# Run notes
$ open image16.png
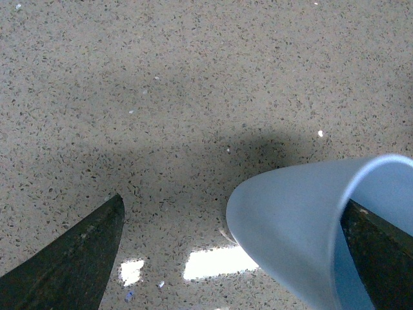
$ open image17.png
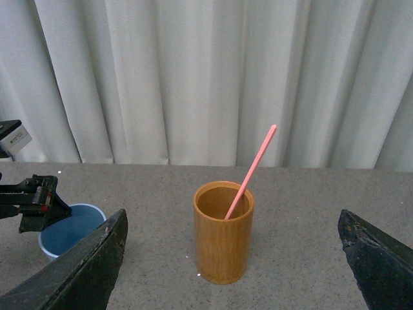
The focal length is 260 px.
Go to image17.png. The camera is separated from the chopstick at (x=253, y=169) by fourteen inches.
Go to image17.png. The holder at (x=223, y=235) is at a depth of thirteen inches.
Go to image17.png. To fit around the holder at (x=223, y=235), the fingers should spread three inches.
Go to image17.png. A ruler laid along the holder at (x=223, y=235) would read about six inches.
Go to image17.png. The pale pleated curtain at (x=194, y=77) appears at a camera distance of twenty-two inches.
